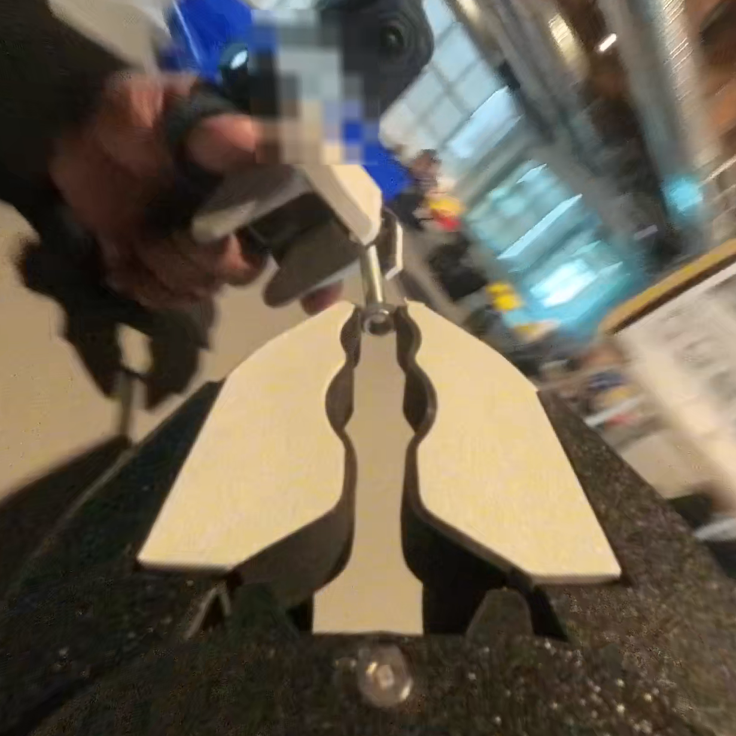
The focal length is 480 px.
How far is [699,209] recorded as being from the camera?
4060 millimetres

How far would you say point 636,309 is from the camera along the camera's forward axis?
1.841 feet

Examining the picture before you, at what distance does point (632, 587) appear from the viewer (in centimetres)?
6.1

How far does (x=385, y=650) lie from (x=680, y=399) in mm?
549

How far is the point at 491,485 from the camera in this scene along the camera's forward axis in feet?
0.242

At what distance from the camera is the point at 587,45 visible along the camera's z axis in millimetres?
4601

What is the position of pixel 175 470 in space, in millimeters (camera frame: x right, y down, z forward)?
(-30, 15, 77)

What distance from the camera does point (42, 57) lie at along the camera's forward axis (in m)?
0.201

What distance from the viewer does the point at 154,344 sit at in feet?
0.775

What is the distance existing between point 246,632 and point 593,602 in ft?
0.134

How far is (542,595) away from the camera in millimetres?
62

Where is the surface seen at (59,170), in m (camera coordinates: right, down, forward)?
(-0.139, -0.090, 0.215)

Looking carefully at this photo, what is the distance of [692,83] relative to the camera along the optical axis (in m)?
3.042

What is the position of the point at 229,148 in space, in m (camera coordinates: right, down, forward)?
(-0.047, -0.075, 0.160)
